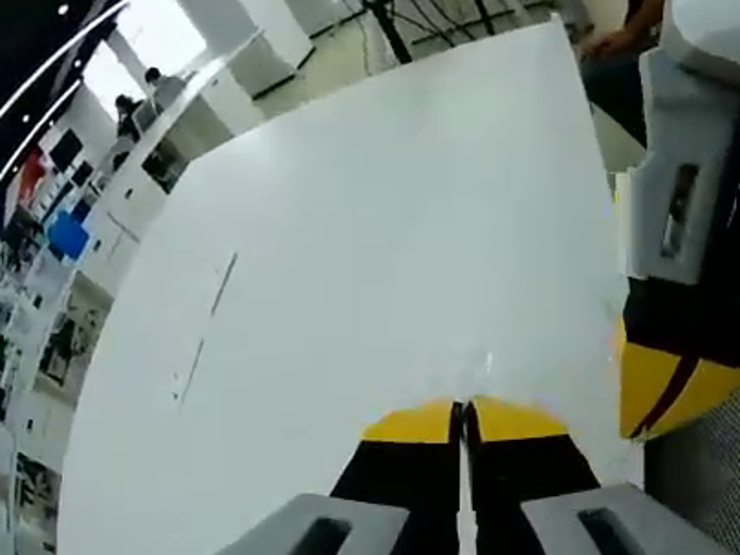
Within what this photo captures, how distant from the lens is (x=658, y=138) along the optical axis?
0.065m

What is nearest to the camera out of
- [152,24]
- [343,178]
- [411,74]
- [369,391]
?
[369,391]

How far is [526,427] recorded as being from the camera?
0.088m

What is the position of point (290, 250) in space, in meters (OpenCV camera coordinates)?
(-0.080, -0.025, 0.381)

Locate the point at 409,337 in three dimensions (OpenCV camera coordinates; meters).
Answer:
(0.029, 0.047, 0.296)

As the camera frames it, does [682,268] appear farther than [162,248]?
No

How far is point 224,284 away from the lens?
0.387m

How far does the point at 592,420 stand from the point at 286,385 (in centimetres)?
23.3

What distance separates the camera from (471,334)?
27.8cm

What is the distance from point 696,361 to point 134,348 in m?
0.484

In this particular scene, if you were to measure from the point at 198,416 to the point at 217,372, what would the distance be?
0.156ft

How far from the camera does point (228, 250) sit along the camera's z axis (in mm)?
410

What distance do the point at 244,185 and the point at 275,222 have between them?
90mm

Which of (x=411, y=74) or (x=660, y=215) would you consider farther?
(x=411, y=74)

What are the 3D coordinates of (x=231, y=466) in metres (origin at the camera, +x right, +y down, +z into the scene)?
(-0.125, 0.162, 0.292)

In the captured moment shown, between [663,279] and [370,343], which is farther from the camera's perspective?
[370,343]

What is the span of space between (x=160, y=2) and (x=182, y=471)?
331.1cm

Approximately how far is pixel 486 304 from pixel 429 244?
77 mm

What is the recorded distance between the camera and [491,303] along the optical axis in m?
0.283

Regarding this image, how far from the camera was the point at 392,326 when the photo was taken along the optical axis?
30.6 cm

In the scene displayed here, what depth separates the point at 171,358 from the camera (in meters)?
0.366

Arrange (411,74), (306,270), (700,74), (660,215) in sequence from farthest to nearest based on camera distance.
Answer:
1. (411,74)
2. (306,270)
3. (660,215)
4. (700,74)

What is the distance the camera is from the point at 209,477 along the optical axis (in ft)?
0.960
